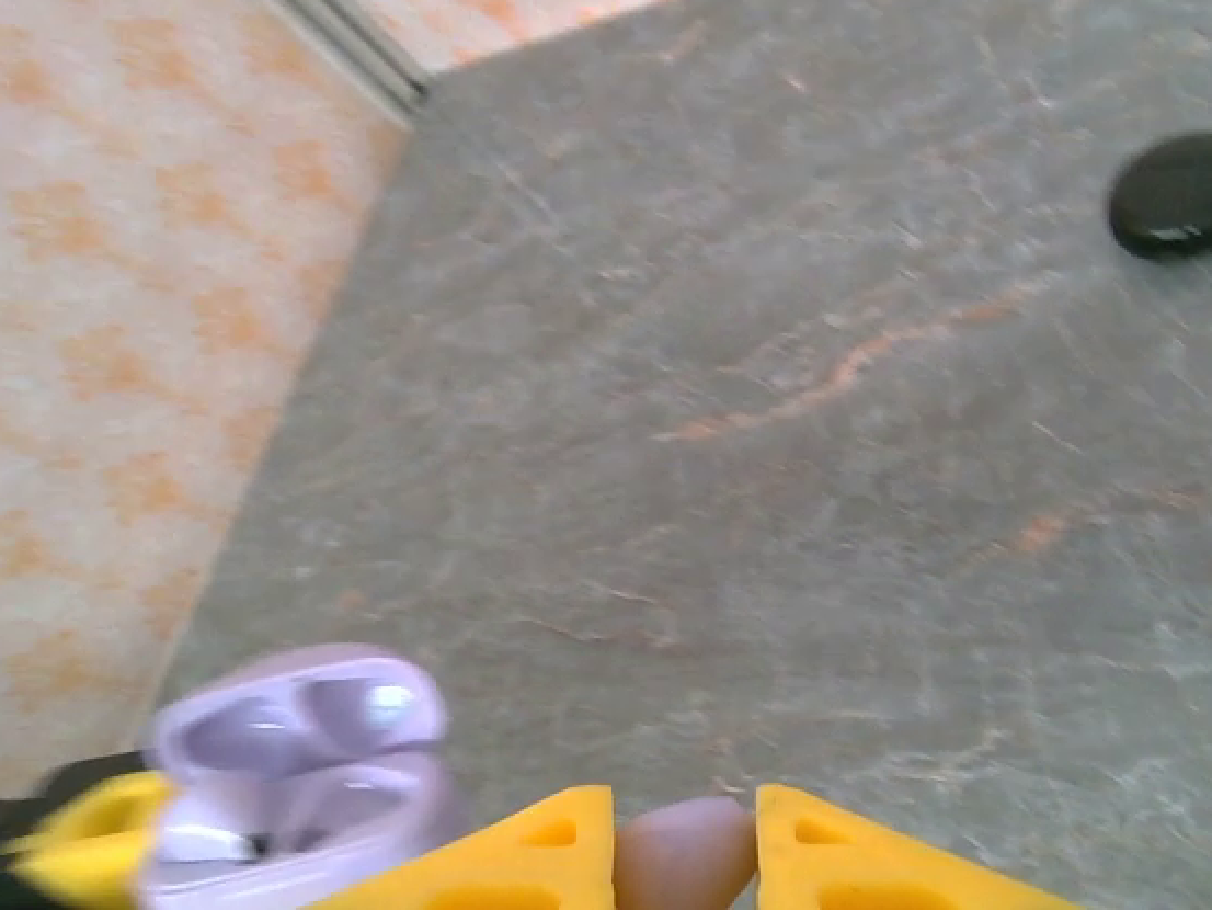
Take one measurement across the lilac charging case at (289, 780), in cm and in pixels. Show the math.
Real size: about 4.9 cm
Opposite edges: (152, 842), (446, 710)
Size in the image = sqrt((446 - 152)^2 + (842 - 710)^2) = 322 px
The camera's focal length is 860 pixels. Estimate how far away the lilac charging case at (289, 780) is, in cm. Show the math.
Depth = focal length * real size / size in the image = 860 * 4.9 / 322 = 13.1 cm
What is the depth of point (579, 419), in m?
0.45
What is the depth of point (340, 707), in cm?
14.1
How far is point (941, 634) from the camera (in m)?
0.31
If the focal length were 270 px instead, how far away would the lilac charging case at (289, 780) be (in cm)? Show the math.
Depth = focal length * real size / size in the image = 270 * 4.9 / 322 = 4.1 cm
